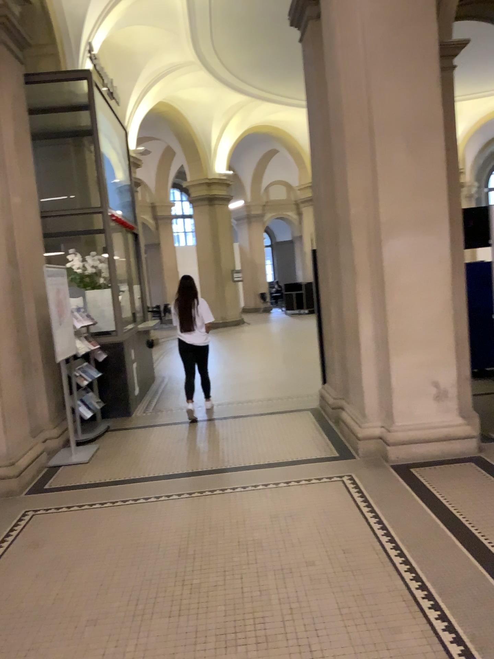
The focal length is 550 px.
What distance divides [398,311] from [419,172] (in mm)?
1074

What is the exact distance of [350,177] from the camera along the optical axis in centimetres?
443

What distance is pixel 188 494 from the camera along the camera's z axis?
4039 mm

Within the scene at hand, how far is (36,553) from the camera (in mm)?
3324

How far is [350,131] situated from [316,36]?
96 centimetres

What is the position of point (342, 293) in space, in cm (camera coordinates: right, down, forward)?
(81, -29, 474)

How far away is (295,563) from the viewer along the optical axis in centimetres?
294

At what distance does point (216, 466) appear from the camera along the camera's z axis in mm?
4531

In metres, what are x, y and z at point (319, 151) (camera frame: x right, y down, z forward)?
(0.61, -1.51, 4.74)

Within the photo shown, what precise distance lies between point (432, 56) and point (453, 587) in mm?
3635

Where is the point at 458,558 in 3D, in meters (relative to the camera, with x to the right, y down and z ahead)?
(1.08, 1.19, 2.83)

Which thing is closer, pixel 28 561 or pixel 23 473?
pixel 28 561

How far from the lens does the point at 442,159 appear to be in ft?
14.0

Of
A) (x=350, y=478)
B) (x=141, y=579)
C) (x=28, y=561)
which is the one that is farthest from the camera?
(x=350, y=478)

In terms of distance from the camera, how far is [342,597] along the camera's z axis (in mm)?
2613

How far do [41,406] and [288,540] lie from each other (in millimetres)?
2800

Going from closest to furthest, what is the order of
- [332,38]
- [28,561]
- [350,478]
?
[28,561] < [350,478] < [332,38]

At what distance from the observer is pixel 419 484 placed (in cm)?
382

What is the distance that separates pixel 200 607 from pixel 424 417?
2482mm

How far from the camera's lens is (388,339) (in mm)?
4379

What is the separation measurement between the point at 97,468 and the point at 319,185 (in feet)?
10.2

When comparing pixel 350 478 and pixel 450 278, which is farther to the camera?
pixel 450 278
